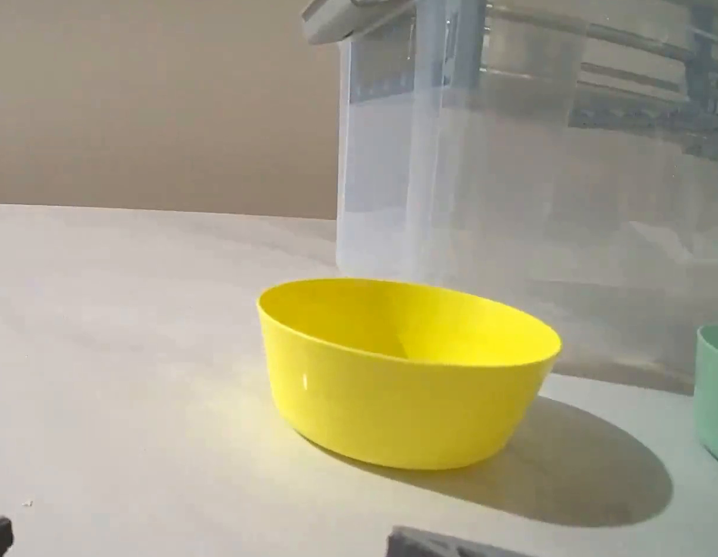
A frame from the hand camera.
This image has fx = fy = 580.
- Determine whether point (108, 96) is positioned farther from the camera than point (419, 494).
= Yes
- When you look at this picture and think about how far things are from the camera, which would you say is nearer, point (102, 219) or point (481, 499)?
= point (481, 499)
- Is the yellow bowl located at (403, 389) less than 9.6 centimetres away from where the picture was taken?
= No
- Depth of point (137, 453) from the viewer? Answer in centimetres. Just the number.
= 18.7
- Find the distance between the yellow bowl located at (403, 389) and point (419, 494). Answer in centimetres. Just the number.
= 3.9
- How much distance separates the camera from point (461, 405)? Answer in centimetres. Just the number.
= 19.2
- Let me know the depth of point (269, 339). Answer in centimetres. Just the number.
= 21.5
